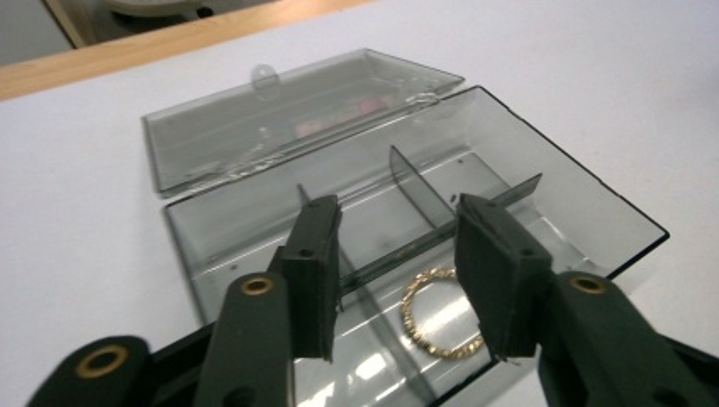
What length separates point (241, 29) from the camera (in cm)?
37.2

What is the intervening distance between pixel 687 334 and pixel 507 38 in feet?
0.890

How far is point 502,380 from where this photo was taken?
0.160m

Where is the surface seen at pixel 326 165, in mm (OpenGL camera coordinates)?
(-18, 20, -195)

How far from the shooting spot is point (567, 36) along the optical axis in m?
0.341

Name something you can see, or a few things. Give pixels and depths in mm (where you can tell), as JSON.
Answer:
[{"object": "ring", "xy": [441, 314]}, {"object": "box wall", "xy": [594, 182], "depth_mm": 173}]

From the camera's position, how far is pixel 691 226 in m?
0.212

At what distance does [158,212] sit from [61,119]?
0.124 metres

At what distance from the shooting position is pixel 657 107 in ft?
0.915

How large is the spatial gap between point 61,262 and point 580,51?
41.2 cm

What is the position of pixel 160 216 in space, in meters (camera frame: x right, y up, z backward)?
(-0.114, -0.007, -0.210)

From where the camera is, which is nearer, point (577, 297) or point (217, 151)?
point (577, 297)

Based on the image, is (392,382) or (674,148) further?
(674,148)

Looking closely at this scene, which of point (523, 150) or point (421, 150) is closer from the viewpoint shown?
point (523, 150)

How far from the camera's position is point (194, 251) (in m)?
0.182

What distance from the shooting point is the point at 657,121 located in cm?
26.9

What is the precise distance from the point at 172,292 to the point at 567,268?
0.202 m

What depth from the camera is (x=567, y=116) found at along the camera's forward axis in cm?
27.1
